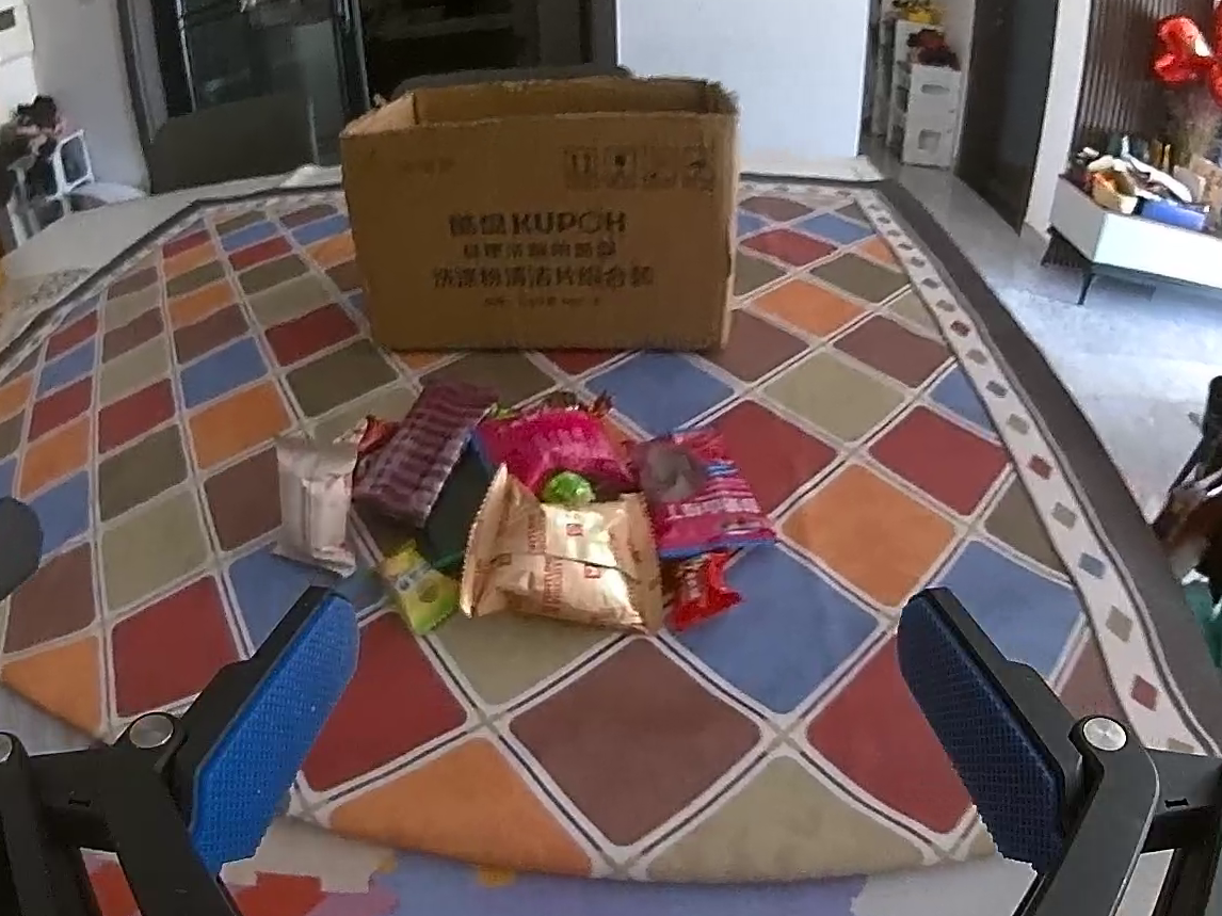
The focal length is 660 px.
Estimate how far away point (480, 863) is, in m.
0.169
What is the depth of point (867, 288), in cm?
48.4
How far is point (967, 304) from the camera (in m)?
0.466
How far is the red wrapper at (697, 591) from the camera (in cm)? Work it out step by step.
True size: about 2.7 cm
Opposite edges: (664, 596), (731, 586)
Size in the image = sqrt((731 - 664)^2 + (596 - 586)^2) = 68 px
Distance from the camera = focal length * true size / size in the image = 660 * 2.7 / 68 = 26.2 cm
